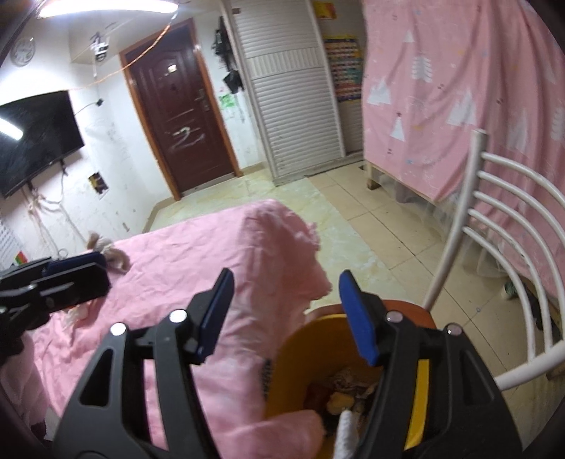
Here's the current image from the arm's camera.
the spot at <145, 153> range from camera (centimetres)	207
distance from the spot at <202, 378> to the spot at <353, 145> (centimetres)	231
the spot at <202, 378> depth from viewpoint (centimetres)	14
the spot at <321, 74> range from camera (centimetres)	160
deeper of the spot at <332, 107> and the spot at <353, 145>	spot at <353, 145>
